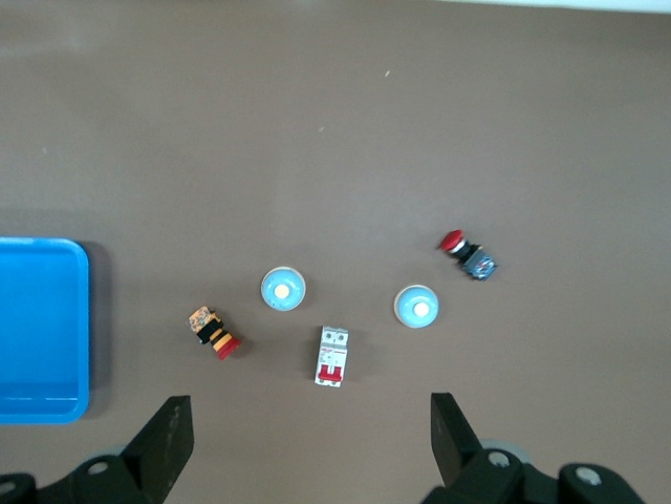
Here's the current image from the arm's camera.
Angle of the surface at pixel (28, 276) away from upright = 89 degrees
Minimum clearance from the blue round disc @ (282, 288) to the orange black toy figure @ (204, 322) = 6.7 cm
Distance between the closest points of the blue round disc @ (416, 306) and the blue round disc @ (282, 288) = 13.1 cm
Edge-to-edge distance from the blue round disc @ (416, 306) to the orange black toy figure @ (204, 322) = 22.7 cm
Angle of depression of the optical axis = 88 degrees
